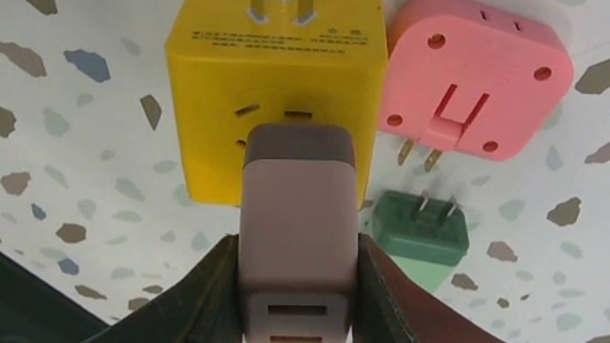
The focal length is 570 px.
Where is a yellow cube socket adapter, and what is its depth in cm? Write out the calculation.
Position in the image: (264, 48)
Edge pixels: (168, 67), (386, 65)
Apparent size = sqrt((386 - 168)**2 + (67 - 65)**2) = 218 px
True size ~ 5.7 cm
Depth = focal length * true size / apparent size = 570 * 5.7 / 218 = 14.9 cm
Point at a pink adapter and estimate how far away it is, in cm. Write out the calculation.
Position in the image: (480, 73)
Edge pixels: (449, 150), (496, 8)
Apparent size = sqrt((496 - 449)**2 + (150 - 8)**2) = 150 px
True size ~ 5.5 cm
Depth = focal length * true size / apparent size = 570 * 5.5 / 150 = 20.9 cm
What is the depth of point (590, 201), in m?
0.26
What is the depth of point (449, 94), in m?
0.20
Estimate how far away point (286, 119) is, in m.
0.16
